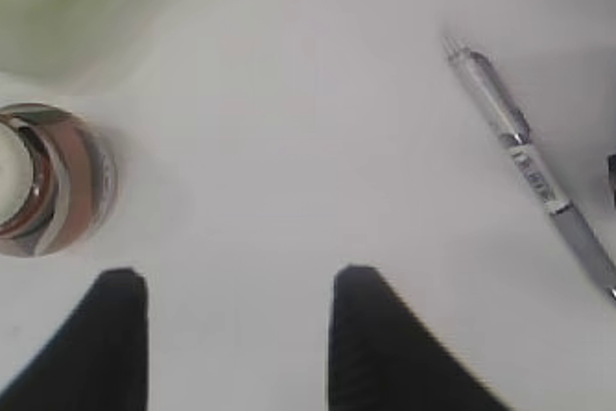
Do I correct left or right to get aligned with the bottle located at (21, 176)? left
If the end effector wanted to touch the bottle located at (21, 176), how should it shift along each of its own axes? left: 5.9 cm; down: 3.9 cm; forward: 12.7 cm
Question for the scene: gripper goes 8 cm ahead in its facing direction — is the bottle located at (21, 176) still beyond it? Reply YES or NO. YES
